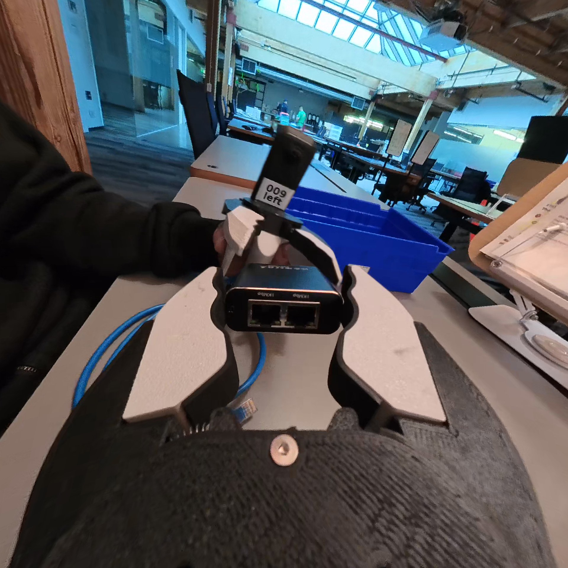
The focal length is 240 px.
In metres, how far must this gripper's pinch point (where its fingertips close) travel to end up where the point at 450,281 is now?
0.56

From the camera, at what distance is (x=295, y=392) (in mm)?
228

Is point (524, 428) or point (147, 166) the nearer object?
point (524, 428)

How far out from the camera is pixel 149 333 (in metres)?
0.08

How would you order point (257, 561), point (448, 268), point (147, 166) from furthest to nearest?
1. point (147, 166)
2. point (448, 268)
3. point (257, 561)

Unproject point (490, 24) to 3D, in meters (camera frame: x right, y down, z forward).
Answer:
(3.610, -4.549, 4.176)

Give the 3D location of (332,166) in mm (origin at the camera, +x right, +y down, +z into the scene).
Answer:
(966, -2363, 4788)

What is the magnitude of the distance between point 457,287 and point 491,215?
1.71 m

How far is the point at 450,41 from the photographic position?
390.2cm

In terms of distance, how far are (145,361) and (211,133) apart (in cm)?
166.7

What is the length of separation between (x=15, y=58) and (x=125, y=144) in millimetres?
4475

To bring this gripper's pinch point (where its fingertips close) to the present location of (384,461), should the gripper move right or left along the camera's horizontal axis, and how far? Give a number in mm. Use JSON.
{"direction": "right", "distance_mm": 20}

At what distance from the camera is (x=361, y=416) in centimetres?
6.9

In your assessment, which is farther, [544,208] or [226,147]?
[226,147]

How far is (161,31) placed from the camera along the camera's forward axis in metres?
4.89

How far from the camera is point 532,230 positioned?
1.198ft

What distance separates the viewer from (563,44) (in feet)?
13.84

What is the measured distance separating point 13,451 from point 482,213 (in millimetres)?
2370

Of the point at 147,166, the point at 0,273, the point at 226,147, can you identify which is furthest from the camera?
the point at 147,166

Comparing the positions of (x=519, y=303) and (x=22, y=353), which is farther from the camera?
(x=519, y=303)

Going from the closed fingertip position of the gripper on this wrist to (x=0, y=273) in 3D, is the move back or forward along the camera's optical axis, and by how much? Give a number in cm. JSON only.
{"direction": "forward", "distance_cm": 10.4}

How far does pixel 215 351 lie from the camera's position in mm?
77

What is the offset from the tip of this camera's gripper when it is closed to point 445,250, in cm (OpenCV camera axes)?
(27.2, -4.9, 25.8)

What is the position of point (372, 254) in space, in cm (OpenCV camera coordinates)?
(14.1, -4.7, 37.9)

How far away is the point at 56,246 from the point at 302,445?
36.1cm

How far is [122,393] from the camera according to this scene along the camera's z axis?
6.5cm

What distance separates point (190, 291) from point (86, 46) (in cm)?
599.0
